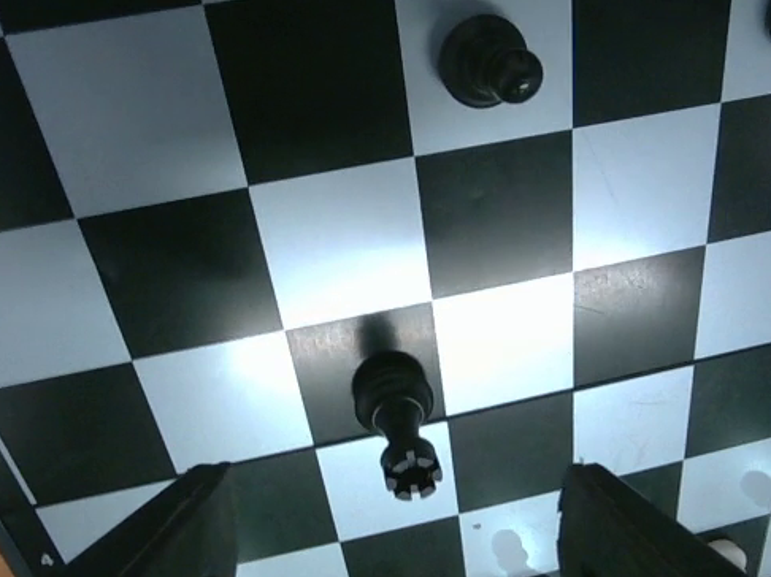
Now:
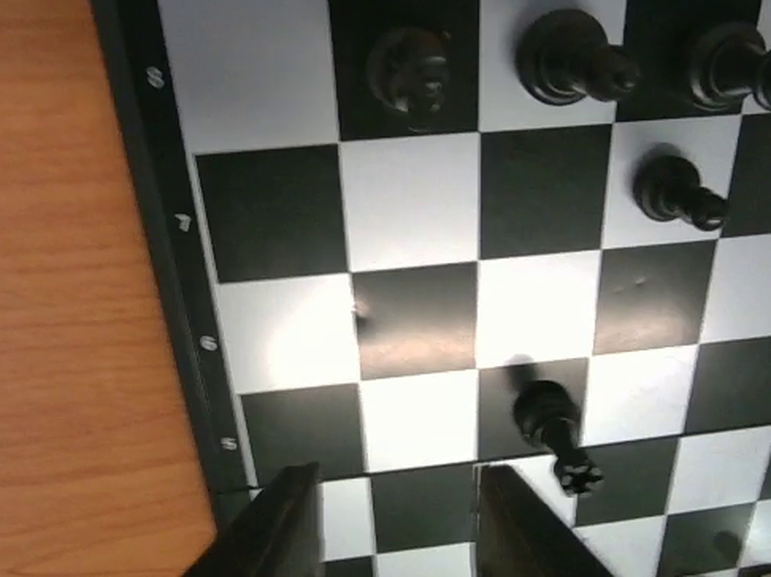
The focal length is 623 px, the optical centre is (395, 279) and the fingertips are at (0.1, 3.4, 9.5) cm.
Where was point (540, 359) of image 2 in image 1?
[367, 310]
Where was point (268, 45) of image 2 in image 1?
out of view
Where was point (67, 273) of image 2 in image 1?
out of view
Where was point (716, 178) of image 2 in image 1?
[547, 42]
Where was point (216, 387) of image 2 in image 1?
out of view
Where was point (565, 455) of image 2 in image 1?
[397, 444]
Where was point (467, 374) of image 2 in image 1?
[273, 339]
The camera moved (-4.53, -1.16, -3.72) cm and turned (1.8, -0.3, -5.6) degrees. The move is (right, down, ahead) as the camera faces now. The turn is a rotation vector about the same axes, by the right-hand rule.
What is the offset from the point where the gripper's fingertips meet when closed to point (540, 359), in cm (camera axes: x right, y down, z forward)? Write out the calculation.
In image 1: (367, 310)
Lens distortion: small
Without the rotation = (367, 310) rotated by (-1.8, 0.3, 5.6) degrees = (366, 327)
Disparity in x = 366 - 540 = -174 px
Pixels from centre = 366 - 395 = -29 px
Depth = (focal length × move right - pixels from centre × move ahead) / disparity = (623 × (-4.53) - (-29) × (-3.72)) / (-174) = (-2822.19 - 107.88) / (-174) = -2930.07 / (-174) = 16.8 cm
Right of the camera = (x - centre x) × depth / focal length = (540 - 395) × 16.8 / 623 = 3.9 cm
Down from the camera = (y - centre y) × depth / focal length = (359 - 279) × 16.8 / 623 = 2.2 cm
From the fingertips = (right, down, depth) - fingertips = (3.9, 2.2, 16.8) - (0.1, 3.4, 9.5) = (3.8, -1.2, 7.3) cm
Between the fingers? no
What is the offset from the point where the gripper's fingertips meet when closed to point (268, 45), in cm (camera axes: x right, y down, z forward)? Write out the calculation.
In image 1: out of view, so can't triangulate
Depth ≈ 12.6 cm
Right of the camera = (x - centre x) × depth / focal length = (268 - 395) × 12.6 / 623 = -2.6 cm
Down from the camera = (y - centre y) × depth / focal length = (45 - 279) × 12.6 / 623 = -4.7 cm
From the fingertips = (right, down, depth) - fingertips = (-2.6, -4.7, 12.6) - (0.1, 3.4, 9.5) = (-2.7, -8.1, 3.1) cm
Between the fingers? no
